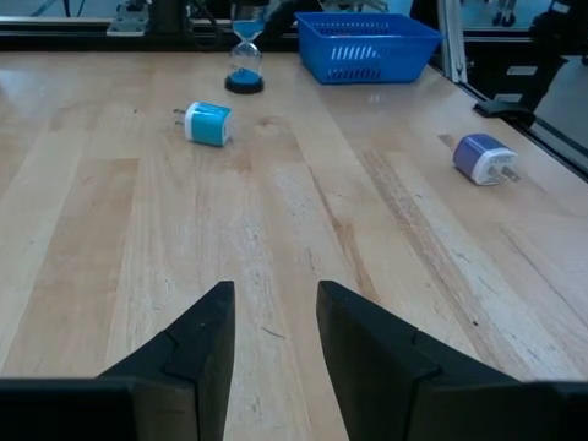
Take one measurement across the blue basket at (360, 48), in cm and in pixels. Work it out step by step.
Actual size ~ 15.6 cm
Edge pixels: (300, 48), (435, 48)
Size in the image = 435 - 300 = 135 px
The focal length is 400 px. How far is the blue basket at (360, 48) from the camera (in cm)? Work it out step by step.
Depth = focal length * actual size / size in the image = 400 * 15.6 / 135 = 46.2 cm
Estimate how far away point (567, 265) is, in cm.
25.3
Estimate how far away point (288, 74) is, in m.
0.50
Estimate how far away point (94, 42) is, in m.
0.53
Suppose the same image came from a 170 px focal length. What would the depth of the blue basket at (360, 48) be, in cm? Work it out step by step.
Depth = focal length * actual size / size in the image = 170 * 15.6 / 135 = 19.6 cm
